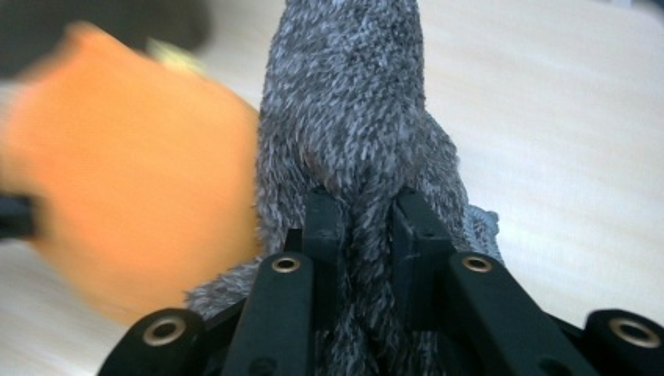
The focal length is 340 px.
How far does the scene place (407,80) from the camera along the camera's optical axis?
98mm

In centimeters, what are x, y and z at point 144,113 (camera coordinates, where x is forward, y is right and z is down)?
(14.1, -7.8, -3.1)

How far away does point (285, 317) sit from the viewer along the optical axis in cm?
5.5

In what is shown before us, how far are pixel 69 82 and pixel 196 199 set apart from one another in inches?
2.92

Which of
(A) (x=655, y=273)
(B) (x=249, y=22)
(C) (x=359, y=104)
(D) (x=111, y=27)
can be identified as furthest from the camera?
(B) (x=249, y=22)

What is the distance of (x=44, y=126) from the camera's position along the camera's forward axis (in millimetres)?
134

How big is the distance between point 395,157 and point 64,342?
21.5cm

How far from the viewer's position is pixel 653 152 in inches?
9.89

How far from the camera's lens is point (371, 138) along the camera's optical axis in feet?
0.30

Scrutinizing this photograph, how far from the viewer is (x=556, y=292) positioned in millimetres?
204

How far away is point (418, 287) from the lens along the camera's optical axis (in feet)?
0.25

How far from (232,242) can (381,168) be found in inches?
2.36

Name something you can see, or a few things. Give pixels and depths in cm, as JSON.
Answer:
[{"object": "grey fabric", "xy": [353, 101], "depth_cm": 9.4}, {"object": "orange cushion", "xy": [133, 188], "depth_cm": 13.4}]

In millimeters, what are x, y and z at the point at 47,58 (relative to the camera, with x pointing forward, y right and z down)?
(263, -221, -101)

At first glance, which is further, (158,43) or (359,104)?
(158,43)

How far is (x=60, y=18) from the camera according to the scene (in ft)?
0.78

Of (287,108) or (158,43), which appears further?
(158,43)

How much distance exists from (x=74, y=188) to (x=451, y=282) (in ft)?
0.47
